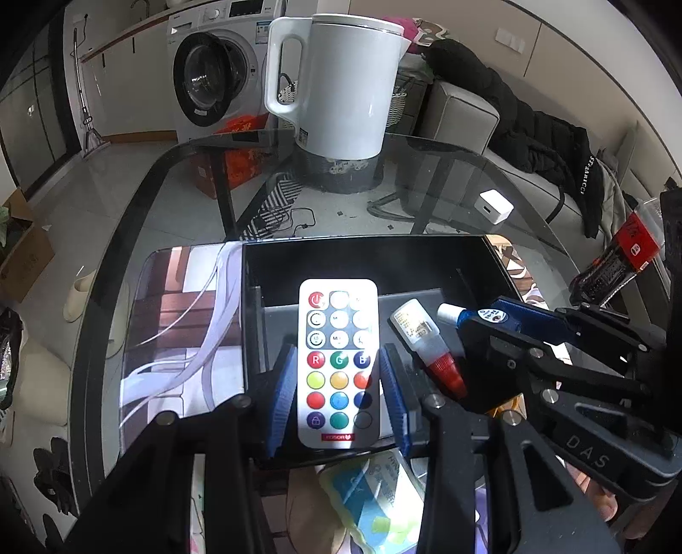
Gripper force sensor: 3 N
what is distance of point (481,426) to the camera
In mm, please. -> Approximately 66 mm
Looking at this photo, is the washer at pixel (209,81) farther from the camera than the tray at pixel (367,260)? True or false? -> True
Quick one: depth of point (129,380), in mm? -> Approximately 143 mm
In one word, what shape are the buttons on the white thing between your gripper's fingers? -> Round
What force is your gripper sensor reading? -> 3 N
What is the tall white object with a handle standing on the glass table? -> An electric kettle
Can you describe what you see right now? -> A gripper is holding a white remote with colourful buttons over a black tray on a glass table, with a kettle, a washing machine and a sofa in the background.
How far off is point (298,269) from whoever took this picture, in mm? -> Approximately 168 mm
